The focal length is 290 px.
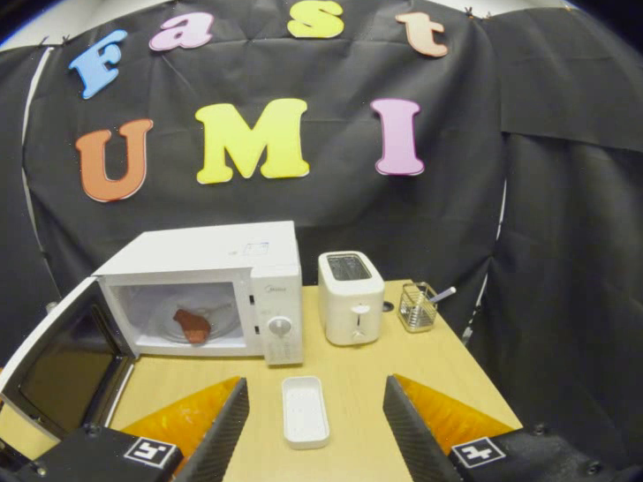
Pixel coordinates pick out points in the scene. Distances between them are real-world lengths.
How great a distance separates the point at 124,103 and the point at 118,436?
1.02m

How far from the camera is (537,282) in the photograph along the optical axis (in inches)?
29.82

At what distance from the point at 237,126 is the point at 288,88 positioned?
228 mm

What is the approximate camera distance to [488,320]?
1.04 meters

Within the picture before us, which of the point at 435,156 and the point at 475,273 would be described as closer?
the point at 435,156

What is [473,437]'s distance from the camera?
0.215ft

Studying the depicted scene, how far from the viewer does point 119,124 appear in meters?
0.67

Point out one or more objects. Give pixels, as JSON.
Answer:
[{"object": "microwave", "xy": [233, 288]}]

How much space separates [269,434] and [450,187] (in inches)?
39.31

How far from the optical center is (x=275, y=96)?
829mm

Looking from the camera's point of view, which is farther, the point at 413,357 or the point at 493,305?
the point at 493,305

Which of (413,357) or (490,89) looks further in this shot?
(490,89)

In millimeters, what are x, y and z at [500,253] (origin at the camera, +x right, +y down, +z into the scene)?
(721, 36, 976)

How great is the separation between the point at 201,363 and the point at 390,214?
784 mm

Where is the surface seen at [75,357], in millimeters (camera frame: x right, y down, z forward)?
(-453, 226, 324)

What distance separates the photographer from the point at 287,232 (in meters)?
0.66

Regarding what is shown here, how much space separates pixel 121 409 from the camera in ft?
1.17

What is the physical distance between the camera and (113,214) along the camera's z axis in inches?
30.84
